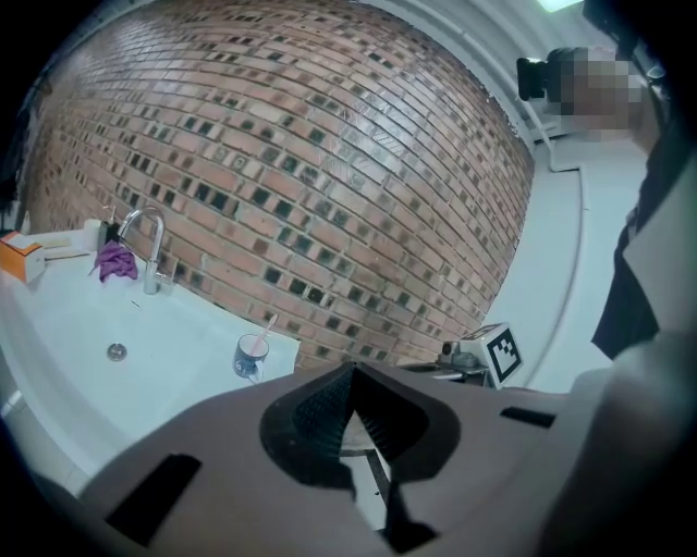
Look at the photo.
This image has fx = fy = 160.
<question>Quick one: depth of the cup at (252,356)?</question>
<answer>About 0.311 meters</answer>
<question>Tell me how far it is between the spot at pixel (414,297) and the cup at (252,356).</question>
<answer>About 0.545 meters</answer>
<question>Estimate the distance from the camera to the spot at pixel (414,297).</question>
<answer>About 0.593 meters</answer>
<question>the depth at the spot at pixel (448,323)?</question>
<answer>About 0.679 meters</answer>
